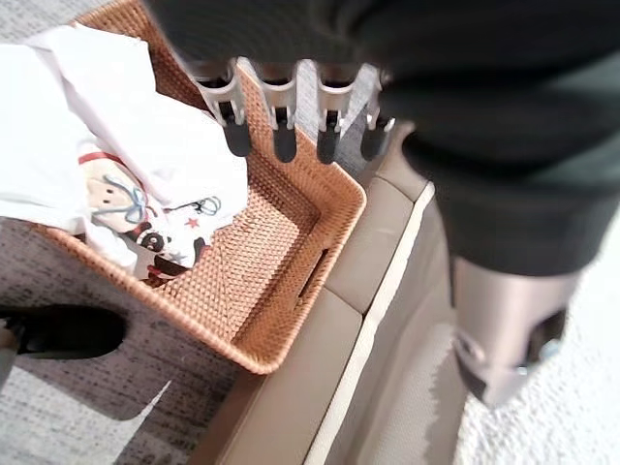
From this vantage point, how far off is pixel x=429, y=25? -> 5.0 cm
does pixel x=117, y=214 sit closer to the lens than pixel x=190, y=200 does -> yes
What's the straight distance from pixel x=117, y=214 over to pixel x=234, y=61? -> 28.0 cm
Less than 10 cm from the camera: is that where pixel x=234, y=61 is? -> yes
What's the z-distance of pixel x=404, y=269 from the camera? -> 48.2 cm
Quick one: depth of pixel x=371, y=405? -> 36.4 cm
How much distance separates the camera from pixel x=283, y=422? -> 35.4 cm
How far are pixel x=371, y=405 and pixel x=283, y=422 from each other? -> 10.6 cm
